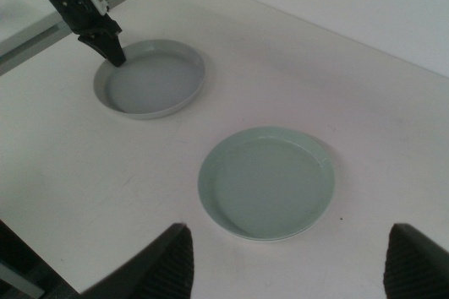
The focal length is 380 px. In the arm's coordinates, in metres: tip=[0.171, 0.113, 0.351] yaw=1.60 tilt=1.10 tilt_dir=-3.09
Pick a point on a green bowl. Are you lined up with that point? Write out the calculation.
Green bowl: at (266, 185)
Where the gripper would land if it went straight down: below the picture
Gap right in the picture ≈ -0.025 m
Gap up in the picture ≈ 0.264 m
Picture right, in the arm's axes = (cos(yaw), sin(yaw)) = (cos(1.60), sin(1.60)) = (-0.029, 1.000)
Picture up, in the arm's axes = (-sin(yaw), cos(yaw)) = (-1.000, -0.029)
Move = gap right × picture right + gap up × picture up = -0.025 × (-0.029, 1.000) + 0.264 × (-1.000, -0.029) = (-0.263, -0.033) m
Goal = tip + move = (0.171, 0.113) + (-0.263, -0.033) = (-0.092, 0.080) m
Distance to move = √((-0.263)² + (-0.033)²) = 0.265 m
Lined up (within 0.02 m)? 0.265 ≥ 0.02, so no
